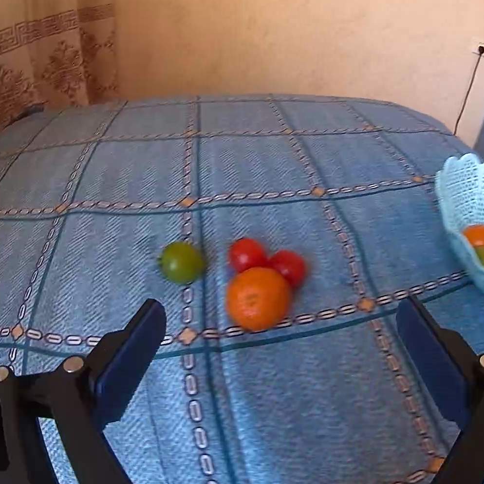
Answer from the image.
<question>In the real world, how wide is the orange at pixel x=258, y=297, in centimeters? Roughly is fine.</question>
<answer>4cm</answer>
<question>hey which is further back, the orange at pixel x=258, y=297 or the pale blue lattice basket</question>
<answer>The pale blue lattice basket</answer>
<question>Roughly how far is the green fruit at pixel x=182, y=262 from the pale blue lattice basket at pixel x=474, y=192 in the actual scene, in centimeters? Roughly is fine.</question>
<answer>30cm</answer>
